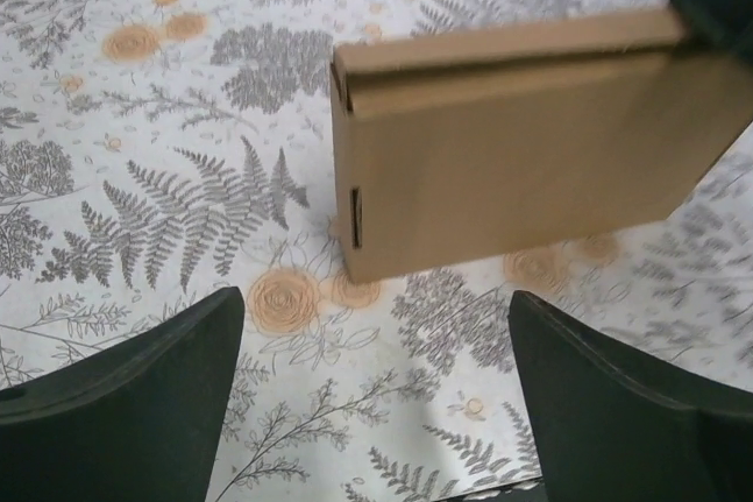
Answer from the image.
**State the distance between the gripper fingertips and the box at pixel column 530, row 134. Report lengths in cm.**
Looks like 10.9 cm.

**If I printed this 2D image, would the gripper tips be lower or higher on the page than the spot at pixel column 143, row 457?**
In the 2D image, the gripper tips appear higher than the spot at pixel column 143, row 457.

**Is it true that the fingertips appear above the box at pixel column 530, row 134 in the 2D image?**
No.

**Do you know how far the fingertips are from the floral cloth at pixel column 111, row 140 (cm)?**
Approximately 26.2 cm.

